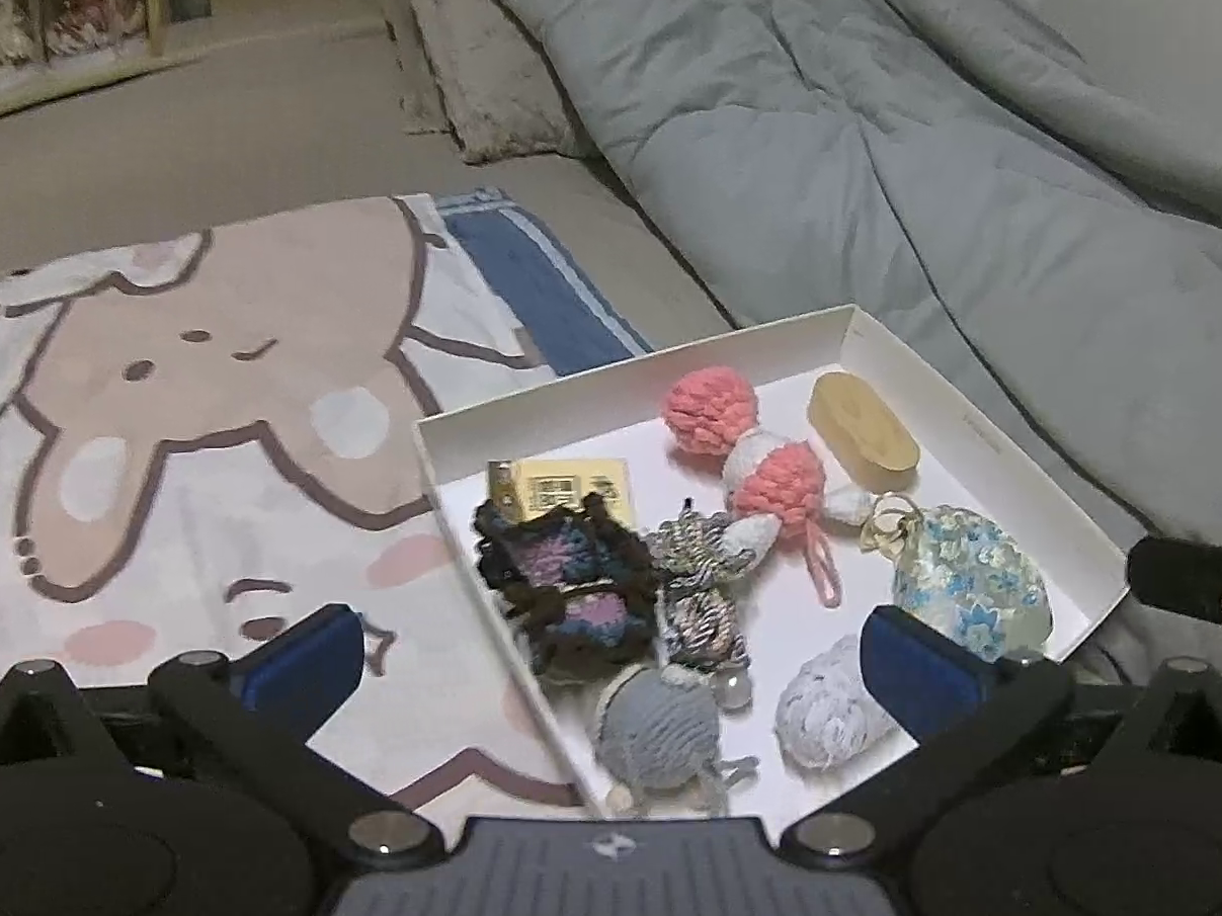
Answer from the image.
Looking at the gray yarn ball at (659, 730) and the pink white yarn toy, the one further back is the pink white yarn toy.
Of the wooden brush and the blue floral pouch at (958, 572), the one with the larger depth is the wooden brush.
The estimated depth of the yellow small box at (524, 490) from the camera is 380 millimetres.
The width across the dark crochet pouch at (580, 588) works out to 66 millimetres.
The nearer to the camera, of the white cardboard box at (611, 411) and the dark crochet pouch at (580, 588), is the dark crochet pouch.
